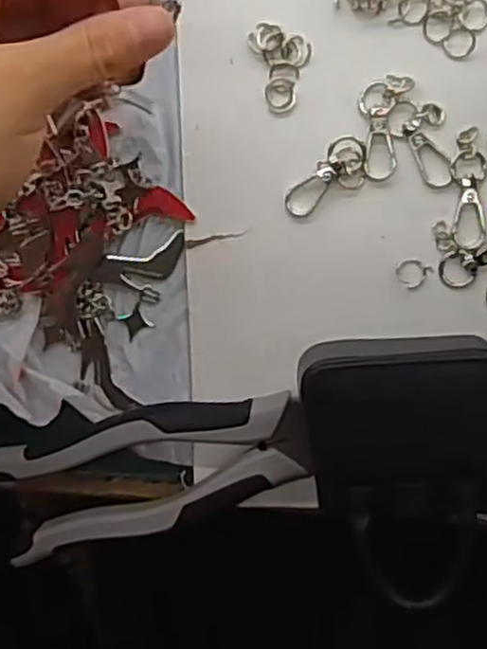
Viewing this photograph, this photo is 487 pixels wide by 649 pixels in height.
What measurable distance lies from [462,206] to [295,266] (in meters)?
0.073

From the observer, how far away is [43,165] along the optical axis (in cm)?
31.4

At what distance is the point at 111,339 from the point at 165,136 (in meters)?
0.092

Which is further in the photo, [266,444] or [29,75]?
[266,444]

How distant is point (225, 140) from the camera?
1.028ft

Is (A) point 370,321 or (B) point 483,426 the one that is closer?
(B) point 483,426

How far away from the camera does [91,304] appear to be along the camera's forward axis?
322 mm

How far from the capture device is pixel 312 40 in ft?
0.997

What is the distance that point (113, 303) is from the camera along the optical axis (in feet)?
1.059

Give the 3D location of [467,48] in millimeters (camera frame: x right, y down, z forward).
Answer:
(90, -111, 294)

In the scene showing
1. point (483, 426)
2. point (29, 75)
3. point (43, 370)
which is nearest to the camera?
point (29, 75)

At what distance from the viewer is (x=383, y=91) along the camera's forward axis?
0.982 ft

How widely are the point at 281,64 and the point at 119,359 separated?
14.5 cm

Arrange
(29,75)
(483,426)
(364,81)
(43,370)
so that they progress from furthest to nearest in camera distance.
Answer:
(43,370), (364,81), (483,426), (29,75)

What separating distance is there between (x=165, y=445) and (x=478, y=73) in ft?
0.677

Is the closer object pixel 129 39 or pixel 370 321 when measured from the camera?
pixel 129 39

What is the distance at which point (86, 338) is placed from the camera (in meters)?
0.325

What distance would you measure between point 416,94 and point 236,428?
157 mm

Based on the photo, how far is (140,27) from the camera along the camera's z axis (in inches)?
9.20

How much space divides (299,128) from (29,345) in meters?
0.154

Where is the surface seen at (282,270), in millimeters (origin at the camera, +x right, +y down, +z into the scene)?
(17, -23, 314)

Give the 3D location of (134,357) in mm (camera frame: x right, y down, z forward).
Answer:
(-49, 15, 326)

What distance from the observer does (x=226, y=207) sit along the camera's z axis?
0.314 m
